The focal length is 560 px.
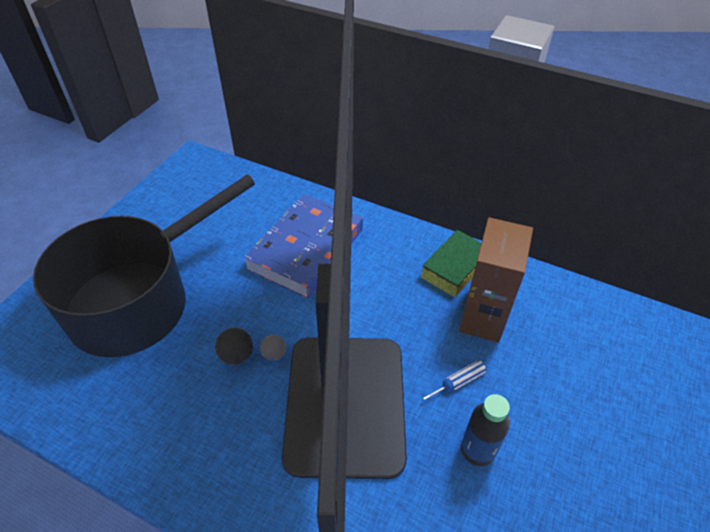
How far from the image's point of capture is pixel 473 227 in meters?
1.24

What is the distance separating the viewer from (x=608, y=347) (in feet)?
2.93

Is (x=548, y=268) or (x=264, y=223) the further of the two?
(x=264, y=223)

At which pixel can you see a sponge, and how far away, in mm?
(453, 263), 958 mm

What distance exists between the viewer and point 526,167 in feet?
3.51

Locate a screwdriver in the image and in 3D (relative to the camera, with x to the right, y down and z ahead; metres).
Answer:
[462, 377], at (0.160, 0.165, 0.832)

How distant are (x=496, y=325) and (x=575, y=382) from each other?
14.4cm

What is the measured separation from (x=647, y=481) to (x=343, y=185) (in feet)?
2.09

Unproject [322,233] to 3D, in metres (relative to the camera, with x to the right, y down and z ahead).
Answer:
(-0.058, -0.058, 1.007)

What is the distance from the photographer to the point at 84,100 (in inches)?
90.45

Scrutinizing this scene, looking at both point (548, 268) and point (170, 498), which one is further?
point (548, 268)

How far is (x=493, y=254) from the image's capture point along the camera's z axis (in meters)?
0.79

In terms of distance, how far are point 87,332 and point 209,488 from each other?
0.29 m

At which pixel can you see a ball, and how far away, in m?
[272,348], 0.843 m

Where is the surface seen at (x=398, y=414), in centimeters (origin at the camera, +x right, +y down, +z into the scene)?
(6.1, 21.2, 80.3)

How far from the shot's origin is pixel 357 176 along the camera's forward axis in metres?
1.29

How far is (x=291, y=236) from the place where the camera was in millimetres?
1002

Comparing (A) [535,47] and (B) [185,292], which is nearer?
(B) [185,292]

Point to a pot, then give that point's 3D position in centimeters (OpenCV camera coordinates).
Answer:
[117,277], at (-41.1, 1.9, 97.2)

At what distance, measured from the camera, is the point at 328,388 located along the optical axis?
0.29m

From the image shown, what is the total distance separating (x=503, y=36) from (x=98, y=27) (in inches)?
61.88
